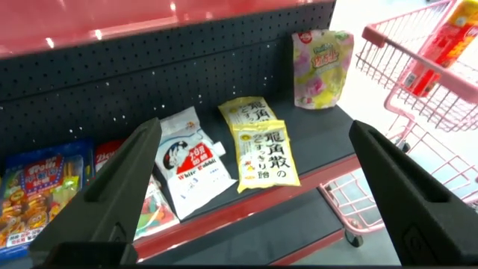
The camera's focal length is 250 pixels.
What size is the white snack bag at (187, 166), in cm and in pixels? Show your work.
Physical size: about 21.2 cm
Edge pixels: (161, 120), (208, 201)
Size in pixels = sqrt((208 - 161)^2 + (201 - 120)^2) = 94 px
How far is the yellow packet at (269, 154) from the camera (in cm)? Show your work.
Physical size: about 12.1 cm
Edge pixels: (237, 158), (290, 152)
Size in pixels = sqrt((290 - 237)^2 + (158 - 152)^2) = 53 px
Distance from the camera = focal length * physical size / size in pixels = 250 * 12.1 / 53 = 57.1 cm
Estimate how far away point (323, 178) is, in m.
0.57
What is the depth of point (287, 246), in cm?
82.3
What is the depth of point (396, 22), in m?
0.62
